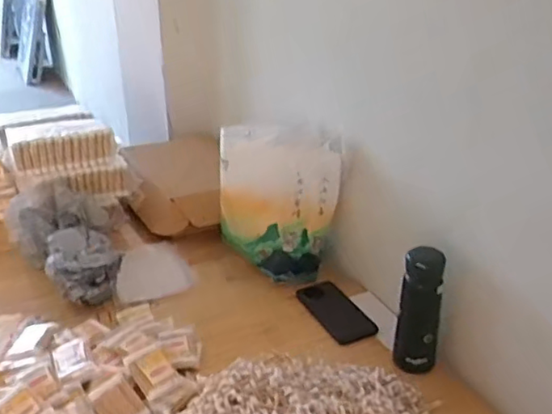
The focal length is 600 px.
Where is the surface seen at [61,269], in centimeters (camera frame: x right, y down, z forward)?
(-33.6, 9.8, 93.0)

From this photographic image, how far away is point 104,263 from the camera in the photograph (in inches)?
37.01

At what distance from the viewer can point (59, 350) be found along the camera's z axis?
0.813m

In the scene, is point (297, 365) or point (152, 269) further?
point (152, 269)

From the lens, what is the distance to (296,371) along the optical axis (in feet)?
2.504

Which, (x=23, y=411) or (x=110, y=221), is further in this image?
(x=110, y=221)

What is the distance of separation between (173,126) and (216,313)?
24.09 inches

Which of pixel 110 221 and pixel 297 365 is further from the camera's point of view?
pixel 110 221

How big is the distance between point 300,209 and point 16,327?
0.470m

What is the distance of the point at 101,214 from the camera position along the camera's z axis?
3.555ft

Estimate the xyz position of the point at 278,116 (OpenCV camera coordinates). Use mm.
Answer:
(5, -176, 1158)

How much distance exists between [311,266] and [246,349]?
6.64 inches

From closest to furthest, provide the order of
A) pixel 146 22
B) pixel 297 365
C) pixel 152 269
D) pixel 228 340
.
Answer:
1. pixel 297 365
2. pixel 228 340
3. pixel 152 269
4. pixel 146 22

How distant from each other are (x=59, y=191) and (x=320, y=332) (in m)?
0.542

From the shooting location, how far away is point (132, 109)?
1589 millimetres

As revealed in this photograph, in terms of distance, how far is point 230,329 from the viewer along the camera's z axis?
93.4cm

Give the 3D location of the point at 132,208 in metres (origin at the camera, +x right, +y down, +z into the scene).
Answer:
(-0.284, 0.002, 1.185)

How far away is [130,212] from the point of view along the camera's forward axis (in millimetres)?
1196

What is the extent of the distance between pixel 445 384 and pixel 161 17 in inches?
39.95

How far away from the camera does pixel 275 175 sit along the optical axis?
95.5cm

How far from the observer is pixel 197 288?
100.6 centimetres

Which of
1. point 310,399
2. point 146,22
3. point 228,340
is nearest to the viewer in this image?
point 310,399

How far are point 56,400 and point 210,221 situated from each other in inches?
17.11
